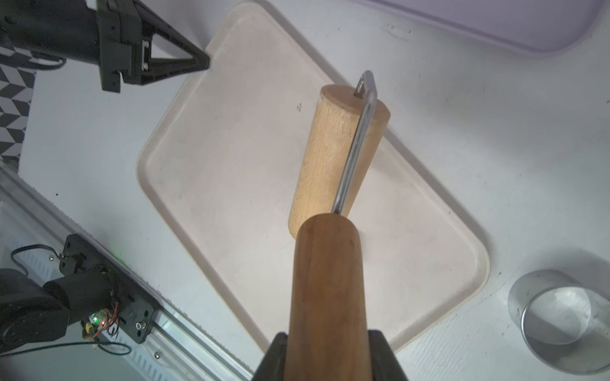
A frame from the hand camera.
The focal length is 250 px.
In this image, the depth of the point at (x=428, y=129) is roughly 252 millimeters.
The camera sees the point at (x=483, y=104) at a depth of 239 millimeters.
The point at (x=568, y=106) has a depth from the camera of 220 millimeters.
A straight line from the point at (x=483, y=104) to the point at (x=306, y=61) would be 181 millimeters long.
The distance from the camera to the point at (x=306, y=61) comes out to 284 millimeters.
